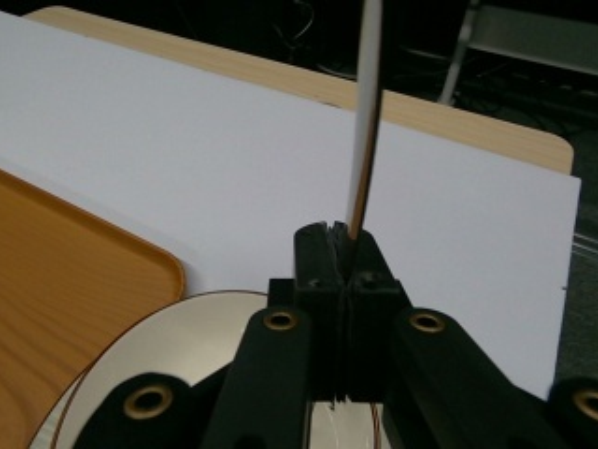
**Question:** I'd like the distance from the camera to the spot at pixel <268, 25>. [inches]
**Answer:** I'd estimate 59.2in.

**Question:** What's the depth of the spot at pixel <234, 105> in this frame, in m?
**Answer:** Roughly 0.426m from the viewpoint.

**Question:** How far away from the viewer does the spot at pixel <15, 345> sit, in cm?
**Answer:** It's roughly 23.7cm from the lens.

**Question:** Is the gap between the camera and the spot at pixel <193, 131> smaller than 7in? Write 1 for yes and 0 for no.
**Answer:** 0

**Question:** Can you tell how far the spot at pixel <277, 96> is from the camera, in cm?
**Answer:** I'd say 43.8cm.

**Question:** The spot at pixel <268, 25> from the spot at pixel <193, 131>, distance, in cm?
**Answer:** Close to 128.9cm.

